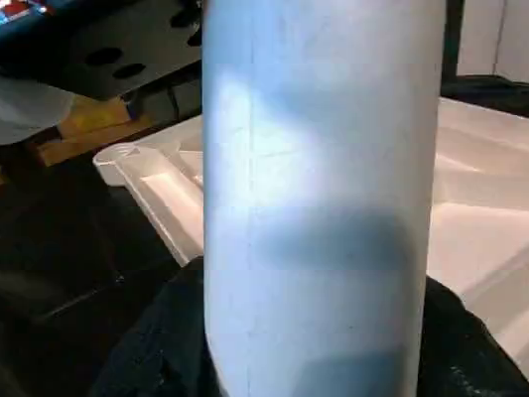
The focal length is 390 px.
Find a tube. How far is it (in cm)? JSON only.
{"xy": [321, 88], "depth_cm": 5.7}
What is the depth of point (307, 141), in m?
0.059
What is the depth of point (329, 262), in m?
0.061
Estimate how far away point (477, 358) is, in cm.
6.6
